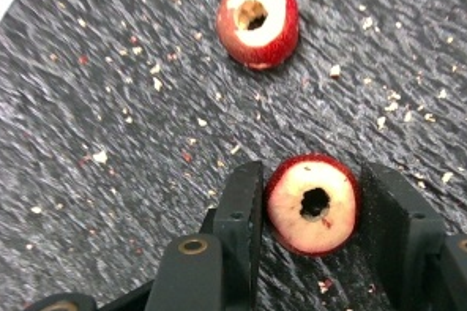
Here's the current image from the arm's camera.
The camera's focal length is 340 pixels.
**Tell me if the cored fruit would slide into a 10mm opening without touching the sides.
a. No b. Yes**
a

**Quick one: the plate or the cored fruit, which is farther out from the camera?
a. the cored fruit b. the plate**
b

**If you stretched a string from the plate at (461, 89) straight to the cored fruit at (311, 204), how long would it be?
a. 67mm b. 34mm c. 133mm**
a

